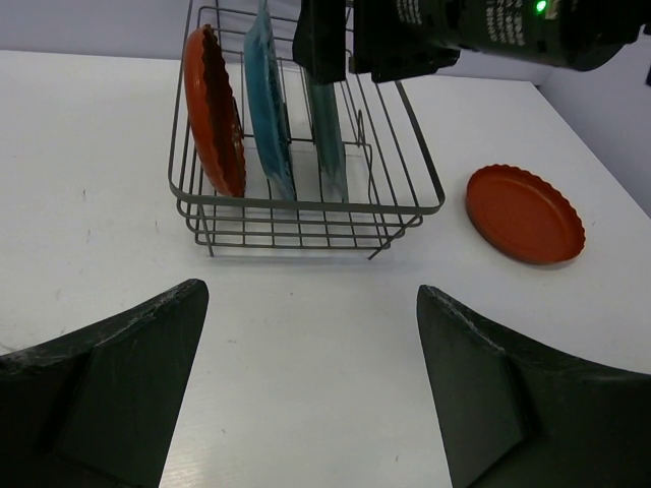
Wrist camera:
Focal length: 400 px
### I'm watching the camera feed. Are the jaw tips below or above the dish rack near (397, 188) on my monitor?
In the photo, the jaw tips are below the dish rack near (397, 188).

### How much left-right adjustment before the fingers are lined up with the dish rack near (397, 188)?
I'd say 0.099 m right.

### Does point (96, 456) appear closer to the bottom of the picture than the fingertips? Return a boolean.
True.

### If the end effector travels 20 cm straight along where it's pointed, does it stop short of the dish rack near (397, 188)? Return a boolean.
True

